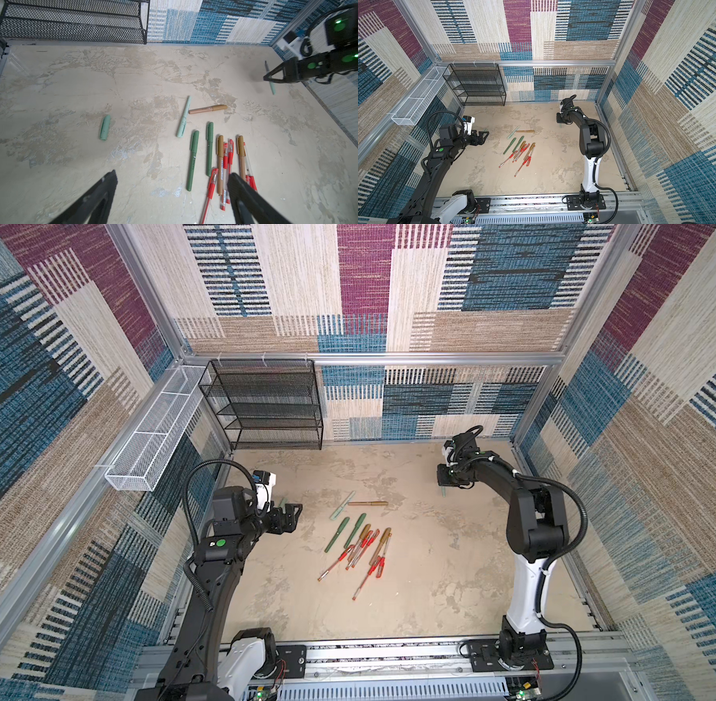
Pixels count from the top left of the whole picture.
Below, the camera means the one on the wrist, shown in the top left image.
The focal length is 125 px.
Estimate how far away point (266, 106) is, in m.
0.478
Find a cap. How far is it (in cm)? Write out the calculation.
Pixel: (105, 127)
Opposite edges: (102, 140), (108, 115)
Span in pixels = sqrt((108 - 102)^2 + (140 - 115)^2) = 26 px
Physical span ≈ 5.9 cm
Depth = focal length * physical span / span in pixels = 125 * 5.9 / 26 = 28.4 cm
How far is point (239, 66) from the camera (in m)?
0.560
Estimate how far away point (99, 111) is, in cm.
32.2
